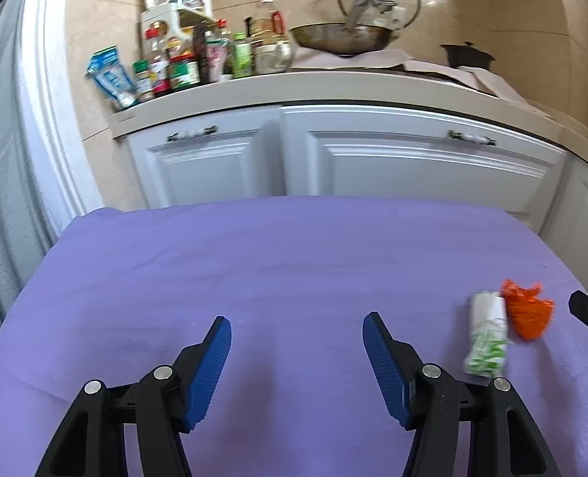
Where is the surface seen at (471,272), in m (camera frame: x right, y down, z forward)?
(0.180, 0.031, 0.217)

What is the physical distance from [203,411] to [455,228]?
317mm

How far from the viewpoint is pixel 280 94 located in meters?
0.454

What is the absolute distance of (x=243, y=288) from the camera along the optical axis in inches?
8.81

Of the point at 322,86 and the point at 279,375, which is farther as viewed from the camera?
the point at 322,86

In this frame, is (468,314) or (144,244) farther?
(144,244)

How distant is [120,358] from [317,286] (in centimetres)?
18.5

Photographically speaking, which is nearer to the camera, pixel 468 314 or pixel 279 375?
pixel 279 375

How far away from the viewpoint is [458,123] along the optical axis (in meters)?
0.415

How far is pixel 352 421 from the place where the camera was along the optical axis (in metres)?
0.126

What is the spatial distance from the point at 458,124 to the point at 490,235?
0.293 meters

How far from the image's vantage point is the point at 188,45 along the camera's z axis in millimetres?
505

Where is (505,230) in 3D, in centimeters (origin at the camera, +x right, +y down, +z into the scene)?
(29.1, -1.8, 27.0)

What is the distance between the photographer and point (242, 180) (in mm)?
575

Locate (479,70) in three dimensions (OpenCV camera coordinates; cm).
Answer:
(56.3, -53.4, 51.6)

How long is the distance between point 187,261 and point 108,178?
44.5 centimetres

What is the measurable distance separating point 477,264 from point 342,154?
341 mm

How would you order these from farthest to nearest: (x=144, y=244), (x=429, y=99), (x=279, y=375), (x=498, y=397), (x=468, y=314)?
(x=429, y=99) → (x=144, y=244) → (x=468, y=314) → (x=279, y=375) → (x=498, y=397)

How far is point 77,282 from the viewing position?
9.39 inches

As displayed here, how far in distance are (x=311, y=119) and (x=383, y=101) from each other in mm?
152

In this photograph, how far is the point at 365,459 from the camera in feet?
0.341

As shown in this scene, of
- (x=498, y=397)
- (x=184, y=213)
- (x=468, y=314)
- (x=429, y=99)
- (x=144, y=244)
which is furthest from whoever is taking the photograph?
(x=429, y=99)

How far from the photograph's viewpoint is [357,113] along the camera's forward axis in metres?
0.433
